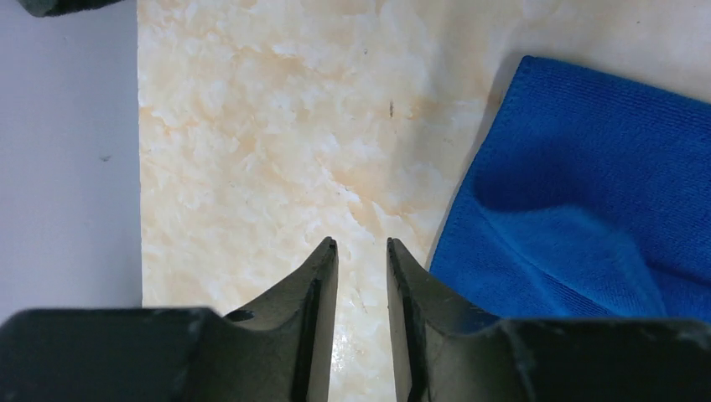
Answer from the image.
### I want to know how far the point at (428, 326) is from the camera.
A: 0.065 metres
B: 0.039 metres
A

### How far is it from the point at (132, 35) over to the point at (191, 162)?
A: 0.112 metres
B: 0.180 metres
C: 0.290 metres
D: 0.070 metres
A

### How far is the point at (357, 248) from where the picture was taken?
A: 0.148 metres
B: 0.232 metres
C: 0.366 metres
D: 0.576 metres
B

